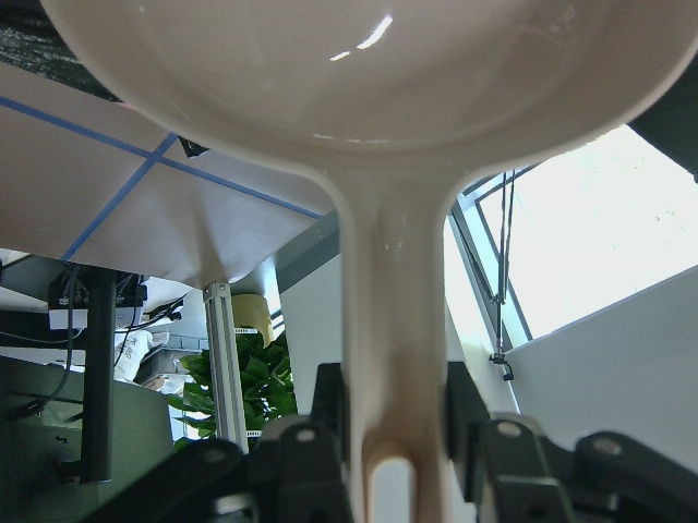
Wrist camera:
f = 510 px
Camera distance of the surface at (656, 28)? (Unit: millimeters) 178 millimeters.
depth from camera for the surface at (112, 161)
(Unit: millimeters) 519 millimeters.
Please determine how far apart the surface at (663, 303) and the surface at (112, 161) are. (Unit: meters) 1.535 meters.
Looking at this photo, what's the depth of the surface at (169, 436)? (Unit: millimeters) 921 millimeters.
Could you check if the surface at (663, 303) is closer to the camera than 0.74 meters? No.
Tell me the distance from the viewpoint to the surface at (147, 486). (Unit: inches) 3.6 inches.
